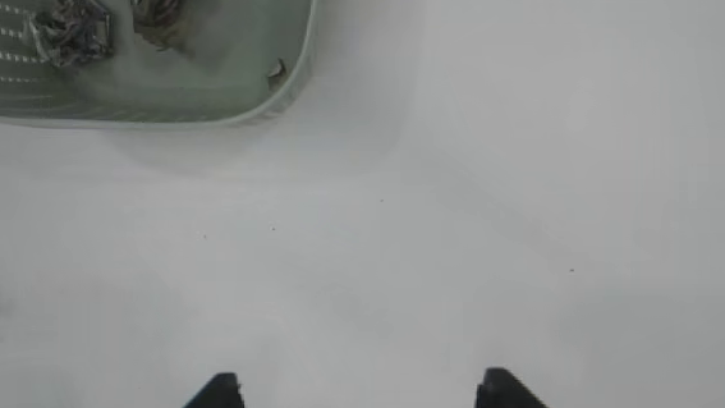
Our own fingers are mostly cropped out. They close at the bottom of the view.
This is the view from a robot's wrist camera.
- On which side, left or right, of the fingers is the basket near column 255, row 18?
- I'd say left.
- Find how much the basket is above or below the end effector axis, per the wrist camera.
- Roughly 52 millimeters up.
- How far forward, along the gripper's axis, is the basket from the tips of the jaws?
- 225 millimeters.
